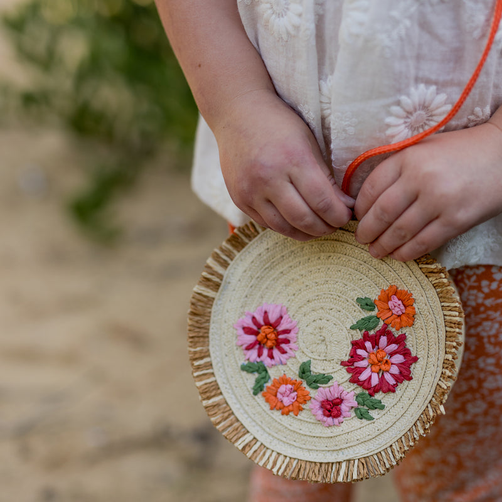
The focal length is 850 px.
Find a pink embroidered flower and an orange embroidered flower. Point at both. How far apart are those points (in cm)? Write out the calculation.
Pink embroidered flower: at (379, 361), depth ≈ 49.8 cm
Orange embroidered flower: at (286, 395), depth ≈ 51.4 cm
Gap in the image plane ≈ 5.9 cm
Depth gap = 51.4 - 49.8 = 1.6 cm
Straight-line distance = √(gap in the image plane² + depth gap²) = √(5.9² + 1.6²) = 6.1 cm
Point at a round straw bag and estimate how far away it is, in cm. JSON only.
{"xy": [322, 351], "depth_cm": 51.9}
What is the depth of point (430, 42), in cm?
45.4
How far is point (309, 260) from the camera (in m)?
0.523
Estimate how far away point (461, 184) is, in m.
0.443
